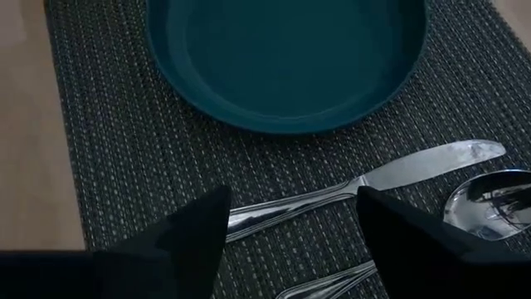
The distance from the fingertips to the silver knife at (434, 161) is 13.6 centimetres.
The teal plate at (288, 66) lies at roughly 21.2 centimetres from the camera.
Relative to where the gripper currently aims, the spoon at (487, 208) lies 12.6 centimetres right and 3.6 centimetres down.
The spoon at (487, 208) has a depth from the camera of 16.5 centimetres.
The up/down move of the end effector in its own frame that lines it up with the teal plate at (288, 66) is 4.3 centimetres up.
